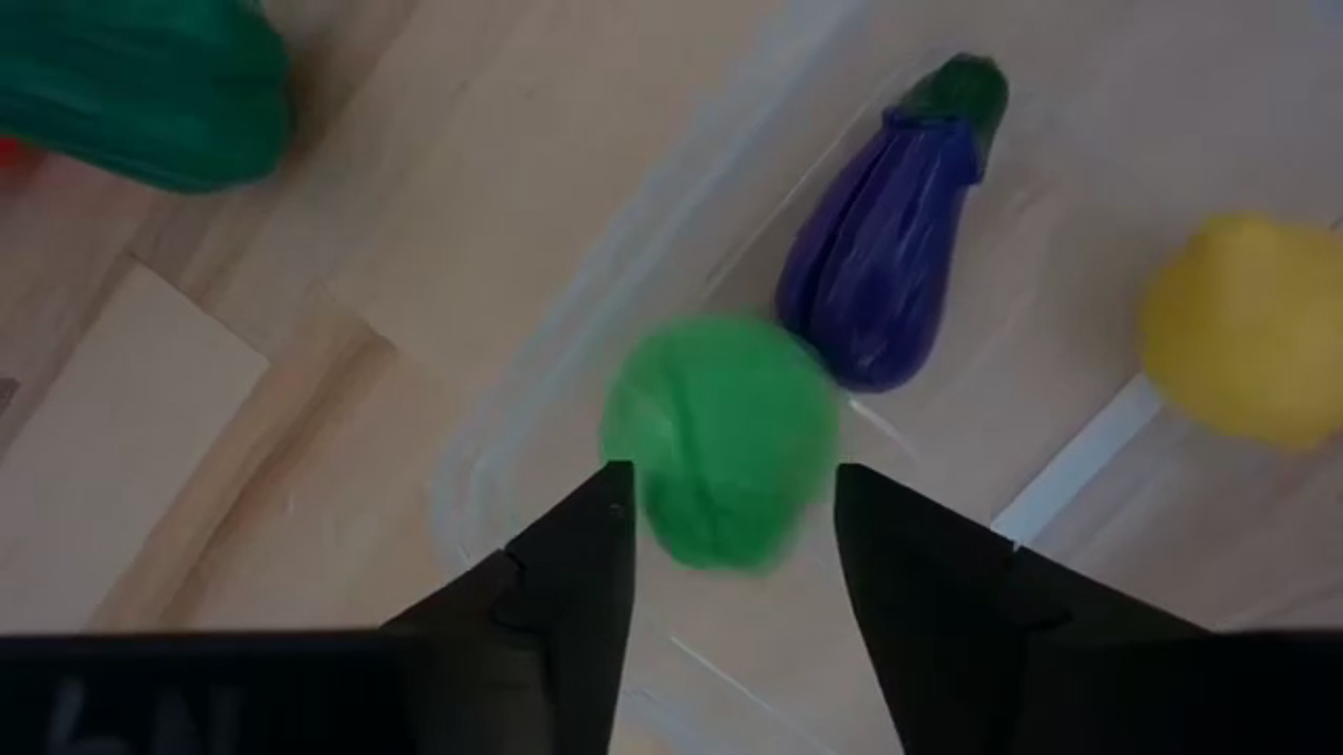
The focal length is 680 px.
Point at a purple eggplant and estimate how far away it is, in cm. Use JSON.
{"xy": [882, 240], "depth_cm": 13.5}
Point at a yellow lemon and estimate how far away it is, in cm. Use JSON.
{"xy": [1251, 324], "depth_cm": 13.3}
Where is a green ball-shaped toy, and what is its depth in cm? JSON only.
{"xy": [722, 437], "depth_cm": 11.7}
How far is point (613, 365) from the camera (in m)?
0.179
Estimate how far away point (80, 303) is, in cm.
17.6
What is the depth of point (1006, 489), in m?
0.185
